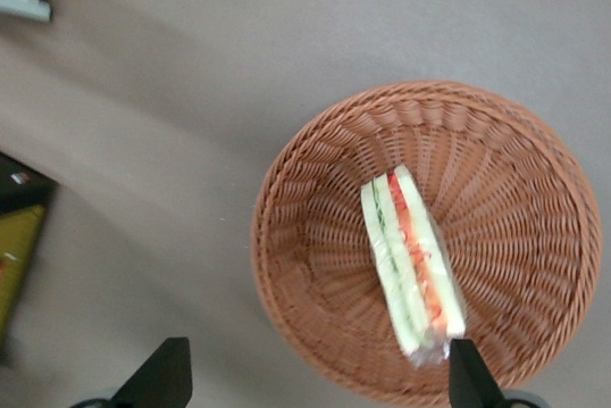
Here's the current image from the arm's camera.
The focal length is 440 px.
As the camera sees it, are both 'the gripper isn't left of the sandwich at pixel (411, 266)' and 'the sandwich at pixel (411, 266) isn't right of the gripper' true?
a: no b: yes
a
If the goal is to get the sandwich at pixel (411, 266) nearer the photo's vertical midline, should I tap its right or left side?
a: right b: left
a
